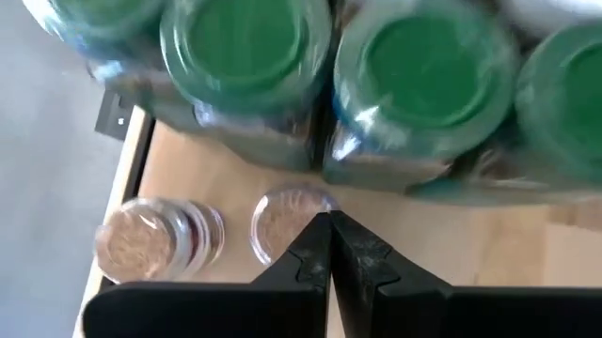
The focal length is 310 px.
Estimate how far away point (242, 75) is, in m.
0.072
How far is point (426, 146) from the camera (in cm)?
7.1
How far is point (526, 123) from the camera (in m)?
0.071
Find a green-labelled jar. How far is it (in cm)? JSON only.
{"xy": [107, 27], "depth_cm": 7.7}
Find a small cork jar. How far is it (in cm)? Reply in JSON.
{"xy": [160, 236], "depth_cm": 11.8}
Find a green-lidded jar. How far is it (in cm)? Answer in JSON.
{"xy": [425, 66], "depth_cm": 7.0}
